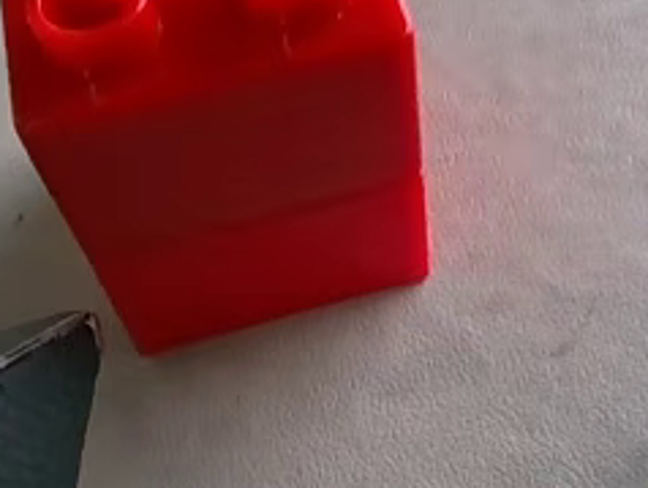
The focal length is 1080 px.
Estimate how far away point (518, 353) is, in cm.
10.2
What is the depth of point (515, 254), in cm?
10.7
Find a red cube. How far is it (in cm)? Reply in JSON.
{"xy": [202, 14], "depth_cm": 8.3}
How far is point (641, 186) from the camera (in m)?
0.110
